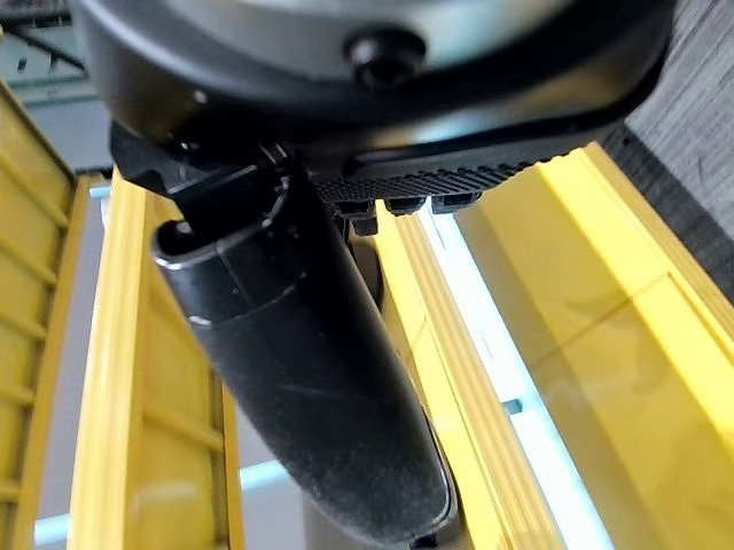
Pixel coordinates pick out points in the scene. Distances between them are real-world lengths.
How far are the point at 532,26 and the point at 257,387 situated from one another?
7.2 centimetres

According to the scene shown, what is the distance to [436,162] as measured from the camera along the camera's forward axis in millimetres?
63

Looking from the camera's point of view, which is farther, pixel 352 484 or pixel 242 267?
pixel 352 484

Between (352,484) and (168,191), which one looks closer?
(168,191)

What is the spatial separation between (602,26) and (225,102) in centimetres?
5.1

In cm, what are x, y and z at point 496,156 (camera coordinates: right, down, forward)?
(2.4, -2.4, 6.3)

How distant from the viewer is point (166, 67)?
4.4cm

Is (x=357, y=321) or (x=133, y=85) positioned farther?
(x=357, y=321)

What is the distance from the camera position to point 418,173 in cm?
6.8

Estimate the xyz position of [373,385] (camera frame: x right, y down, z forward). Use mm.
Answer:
(2, 21, 72)

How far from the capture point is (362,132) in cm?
5.3

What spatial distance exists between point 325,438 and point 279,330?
1.09 inches

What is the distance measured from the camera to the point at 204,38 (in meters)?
0.04

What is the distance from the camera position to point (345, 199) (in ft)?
0.27

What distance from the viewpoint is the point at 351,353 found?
6.9cm

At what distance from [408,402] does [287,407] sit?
0.093 feet

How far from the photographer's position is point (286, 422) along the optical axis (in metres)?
0.07

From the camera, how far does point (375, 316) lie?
76 millimetres

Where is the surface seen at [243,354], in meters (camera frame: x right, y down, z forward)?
(-0.023, 0.013, 0.065)

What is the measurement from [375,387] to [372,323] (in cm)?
1.3

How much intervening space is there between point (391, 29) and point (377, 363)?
57 mm
